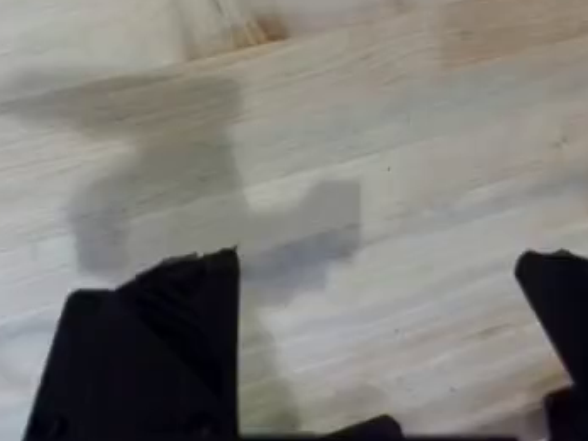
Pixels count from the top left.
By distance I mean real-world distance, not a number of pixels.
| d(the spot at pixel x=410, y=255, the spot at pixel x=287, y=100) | 148 millimeters. |
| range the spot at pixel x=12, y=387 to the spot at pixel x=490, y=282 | 358 millimeters. |
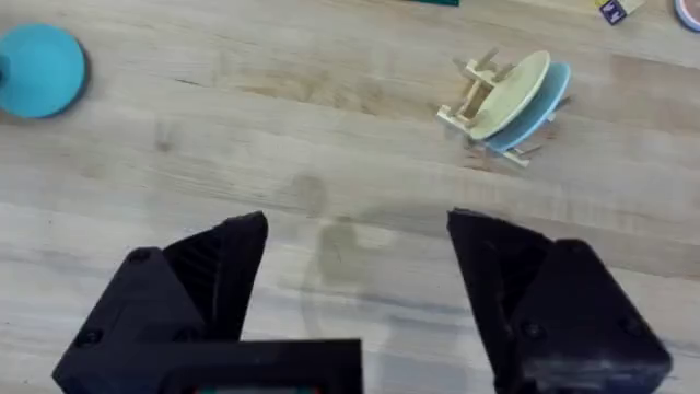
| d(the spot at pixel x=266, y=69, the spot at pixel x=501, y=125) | 287 millimeters. |
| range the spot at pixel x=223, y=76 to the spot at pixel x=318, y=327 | 328 millimeters. |
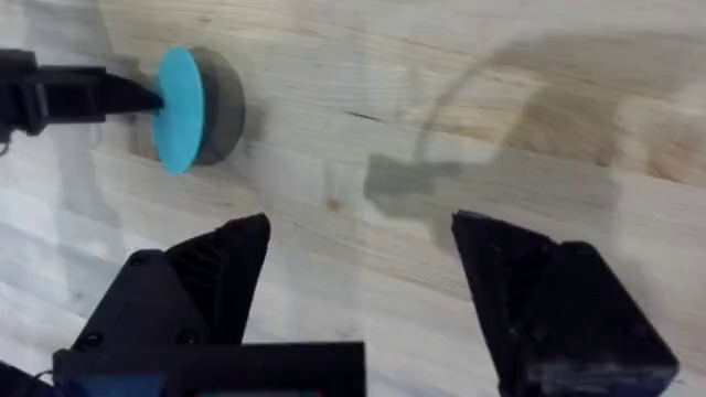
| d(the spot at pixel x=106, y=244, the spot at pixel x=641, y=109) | 541 millimeters. |
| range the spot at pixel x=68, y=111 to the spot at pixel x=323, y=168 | 215 millimeters. |
